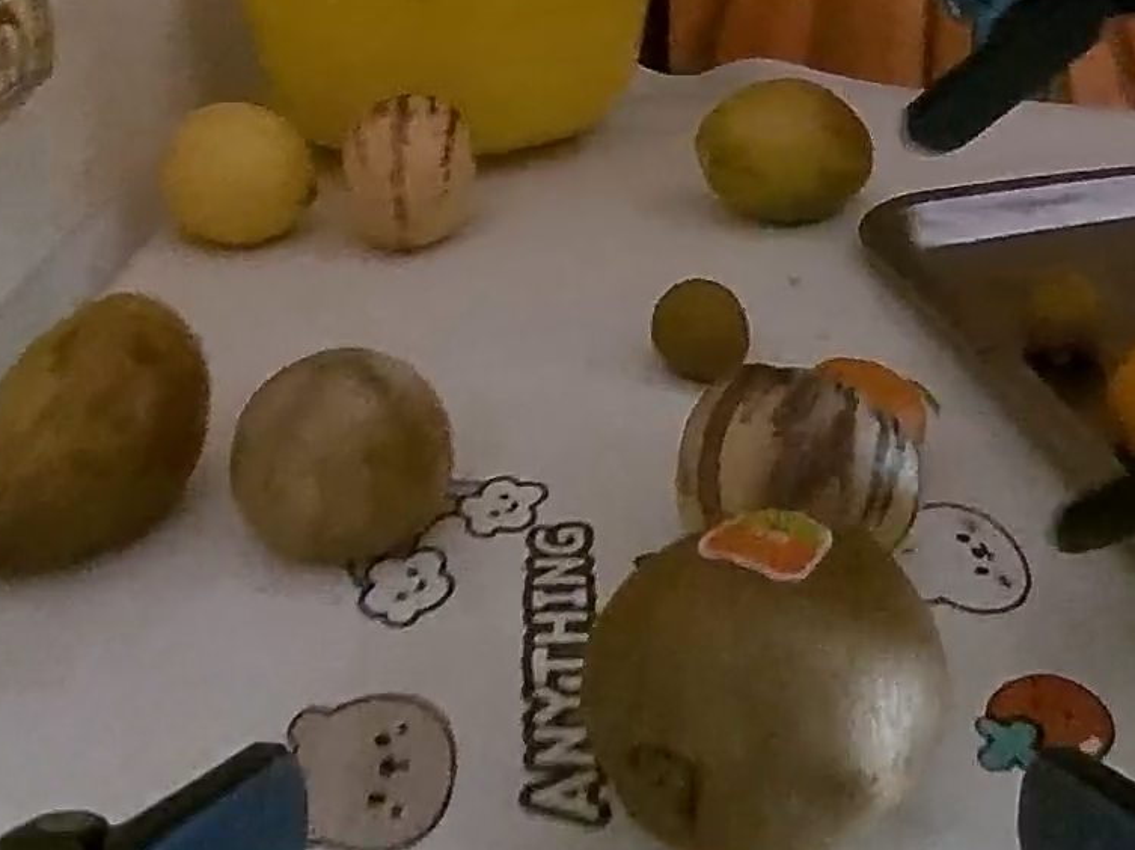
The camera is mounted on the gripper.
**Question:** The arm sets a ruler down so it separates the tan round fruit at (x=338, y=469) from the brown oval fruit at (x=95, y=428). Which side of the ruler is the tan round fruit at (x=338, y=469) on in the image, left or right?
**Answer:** right

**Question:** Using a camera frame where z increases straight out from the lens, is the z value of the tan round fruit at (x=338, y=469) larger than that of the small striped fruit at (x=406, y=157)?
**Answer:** no

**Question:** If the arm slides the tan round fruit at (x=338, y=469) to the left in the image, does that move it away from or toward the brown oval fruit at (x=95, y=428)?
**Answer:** toward

